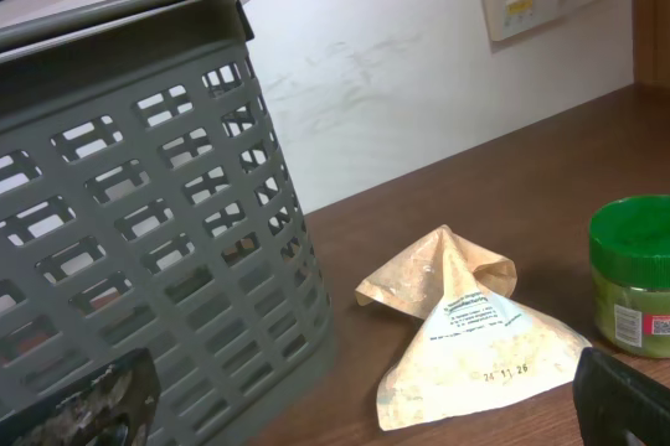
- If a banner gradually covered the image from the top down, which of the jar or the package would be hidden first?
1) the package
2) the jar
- 2
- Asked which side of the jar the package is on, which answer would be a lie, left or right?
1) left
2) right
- 2
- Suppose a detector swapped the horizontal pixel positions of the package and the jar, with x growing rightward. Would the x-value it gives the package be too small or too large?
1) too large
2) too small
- 1
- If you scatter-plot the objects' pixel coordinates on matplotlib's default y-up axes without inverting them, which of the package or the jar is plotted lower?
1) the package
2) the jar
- 2
